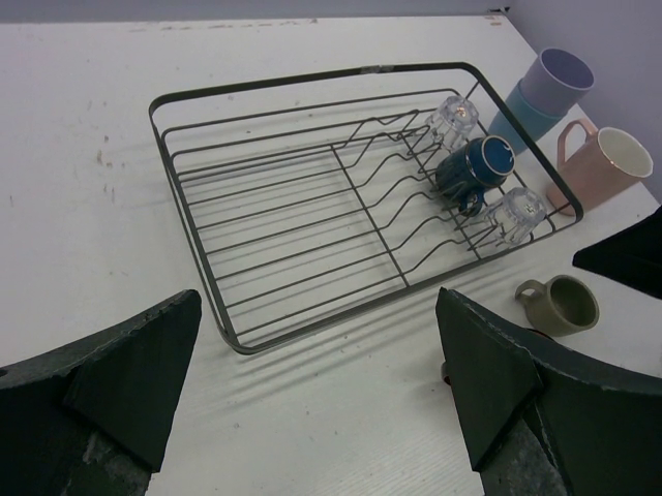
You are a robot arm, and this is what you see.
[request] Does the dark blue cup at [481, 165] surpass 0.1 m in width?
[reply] no
